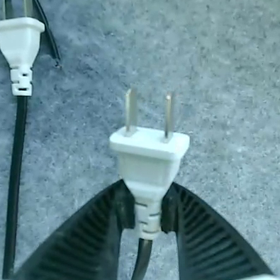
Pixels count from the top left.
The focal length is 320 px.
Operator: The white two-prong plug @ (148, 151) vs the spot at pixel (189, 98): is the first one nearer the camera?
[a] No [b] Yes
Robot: [b] Yes
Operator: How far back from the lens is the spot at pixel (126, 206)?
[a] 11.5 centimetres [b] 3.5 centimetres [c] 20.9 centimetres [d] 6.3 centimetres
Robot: [a] 11.5 centimetres
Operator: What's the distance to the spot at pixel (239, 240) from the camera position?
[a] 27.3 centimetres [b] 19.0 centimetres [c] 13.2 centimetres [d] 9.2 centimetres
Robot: [d] 9.2 centimetres
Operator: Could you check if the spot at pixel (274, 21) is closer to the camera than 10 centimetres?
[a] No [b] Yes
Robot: [a] No
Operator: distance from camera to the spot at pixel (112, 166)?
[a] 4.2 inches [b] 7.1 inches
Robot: [b] 7.1 inches
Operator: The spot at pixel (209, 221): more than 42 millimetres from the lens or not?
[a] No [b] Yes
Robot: [b] Yes
